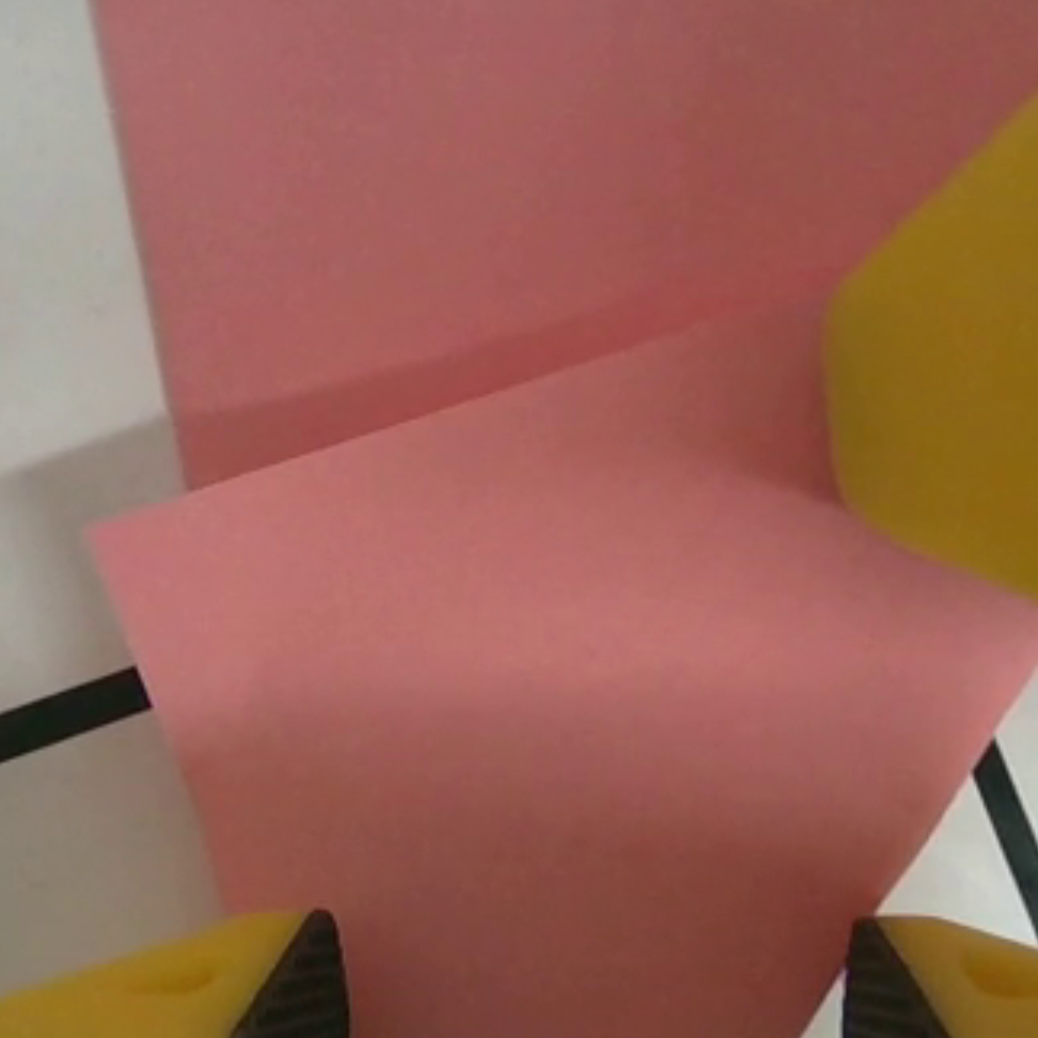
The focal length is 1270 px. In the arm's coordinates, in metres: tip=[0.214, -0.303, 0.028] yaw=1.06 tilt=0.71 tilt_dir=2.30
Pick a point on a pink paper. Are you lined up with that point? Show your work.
Pink paper: at (543, 680)
Going straight down, the gripper lands at: (543, 944)
Gap right in the image ≈ 0.000 m
Gap up in the image ≈ 0.023 m
Image right, in the arm's axes = (cos(yaw), sin(yaw)) = (cos(1.06), sin(1.06)) = (0.489, 0.872)
Image up, in the arm's axes = (-sin(yaw), cos(yaw)) = (-0.872, 0.489)
Move = gap right × image right + gap up × image up = 0.000 × (0.489, 0.872) + 0.023 × (-0.872, 0.489) = (-0.020, 0.011) m
Goal = tip + move = (0.214, -0.303) + (-0.020, 0.011) = (0.194, -0.292) m
Length of the move = √((-0.020)² + 0.011²) = 0.023 m
Lined up (within 0.02 m)? 0.023 ≥ 0.02, so no
